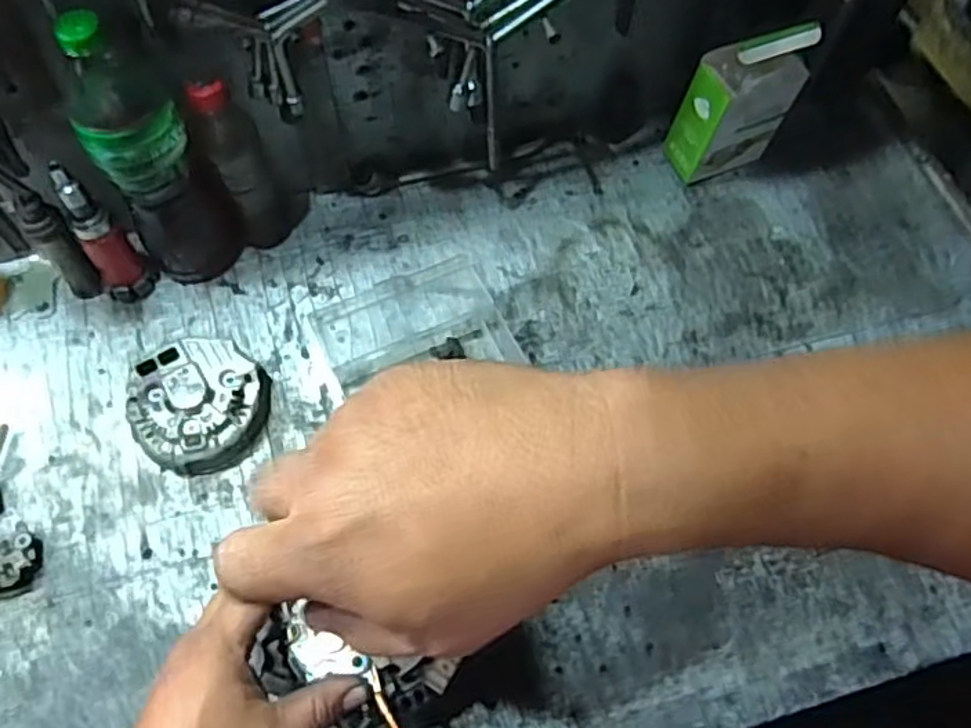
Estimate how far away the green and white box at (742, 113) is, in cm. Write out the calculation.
Opposite edges: (777, 31), (688, 185)
True size ≈ 17.1 cm
Apparent size = √((777 - 688)² + (185 - 31)²) = 178 px
Focal length ≈ 800 px
Depth = focal length · true size / apparent size = 800 · 17.1 / 178 = 76.9 cm
